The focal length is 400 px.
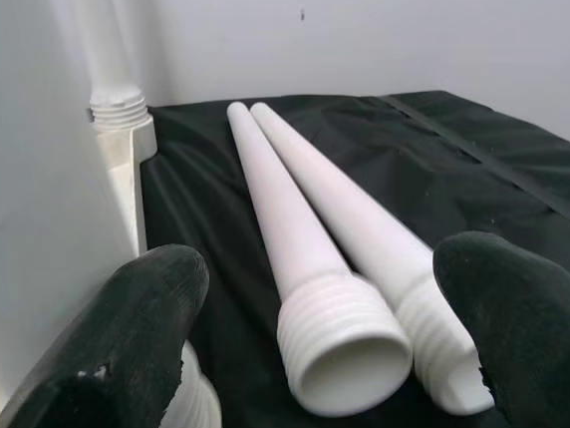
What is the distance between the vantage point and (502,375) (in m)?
0.071

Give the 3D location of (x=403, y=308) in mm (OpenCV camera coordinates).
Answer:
(39, 31, 135)

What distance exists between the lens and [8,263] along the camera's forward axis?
0.214 feet

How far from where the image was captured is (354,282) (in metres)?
0.150

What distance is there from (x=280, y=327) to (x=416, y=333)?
0.142ft

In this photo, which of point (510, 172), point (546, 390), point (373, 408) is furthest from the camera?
point (510, 172)

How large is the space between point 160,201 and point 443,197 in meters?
0.182

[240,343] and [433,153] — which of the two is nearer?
[240,343]

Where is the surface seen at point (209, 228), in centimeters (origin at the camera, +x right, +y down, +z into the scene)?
(-4.4, 0.9, 24.2)

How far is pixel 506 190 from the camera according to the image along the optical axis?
263 millimetres

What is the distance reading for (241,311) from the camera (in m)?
0.177

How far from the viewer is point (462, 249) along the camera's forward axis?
90 millimetres

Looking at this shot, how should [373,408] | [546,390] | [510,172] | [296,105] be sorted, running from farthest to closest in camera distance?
[296,105]
[510,172]
[373,408]
[546,390]

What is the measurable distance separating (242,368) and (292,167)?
136 mm

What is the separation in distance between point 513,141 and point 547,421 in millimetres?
325

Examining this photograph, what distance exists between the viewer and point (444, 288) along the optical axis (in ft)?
0.319

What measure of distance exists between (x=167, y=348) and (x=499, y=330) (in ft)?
0.192

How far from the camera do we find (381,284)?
146 millimetres

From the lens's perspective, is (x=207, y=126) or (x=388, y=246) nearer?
(x=388, y=246)

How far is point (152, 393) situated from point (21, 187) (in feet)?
0.124

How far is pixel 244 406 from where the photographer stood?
134 mm

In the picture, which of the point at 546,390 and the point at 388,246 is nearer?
the point at 546,390

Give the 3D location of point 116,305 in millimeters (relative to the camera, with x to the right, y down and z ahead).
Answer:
(-27, 14, 65)
